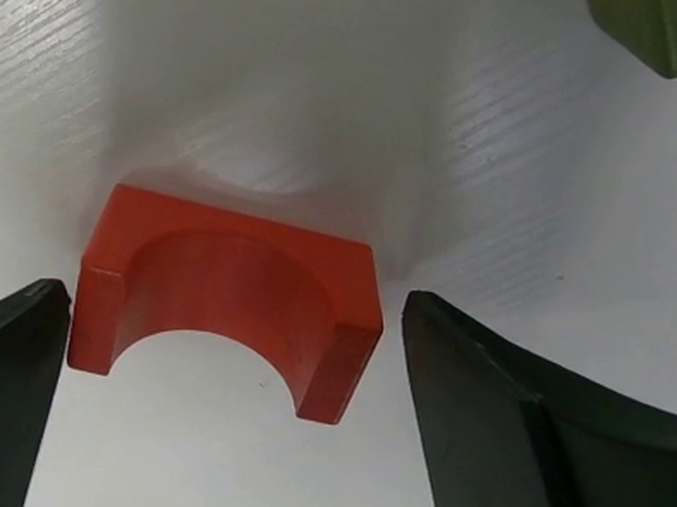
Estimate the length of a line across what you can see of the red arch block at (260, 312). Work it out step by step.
Real size ≈ 5.8 cm
Opposite edges: (81, 272), (376, 338)
Size in the image = √((376 - 81)² + (338 - 272)²) = 302 px
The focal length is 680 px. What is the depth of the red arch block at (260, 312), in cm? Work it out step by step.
Distance from the camera = focal length × real size / size in the image = 680 × 5.8 / 302 = 13.1 cm
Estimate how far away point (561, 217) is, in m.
0.15
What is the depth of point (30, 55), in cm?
13.3
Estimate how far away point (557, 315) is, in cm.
16.3
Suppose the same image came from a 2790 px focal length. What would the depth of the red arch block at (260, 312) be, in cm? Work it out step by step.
Distance from the camera = focal length × real size / size in the image = 2790 × 5.8 / 302 = 53.6 cm
